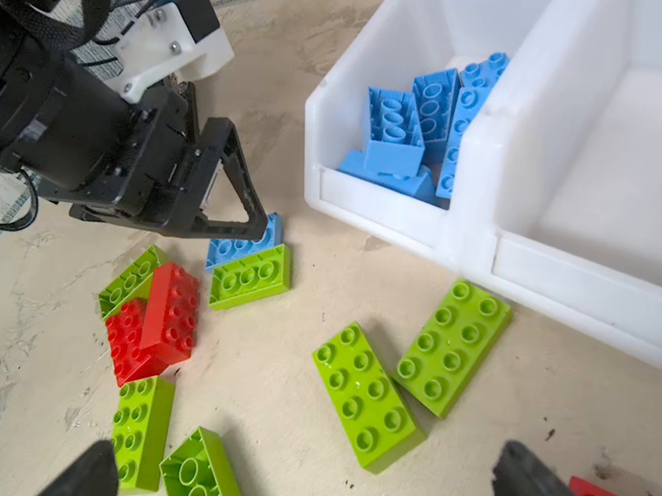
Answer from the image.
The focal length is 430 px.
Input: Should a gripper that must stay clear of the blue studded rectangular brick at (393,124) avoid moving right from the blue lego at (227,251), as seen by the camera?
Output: yes
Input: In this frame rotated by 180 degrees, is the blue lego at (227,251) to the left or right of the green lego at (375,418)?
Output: right
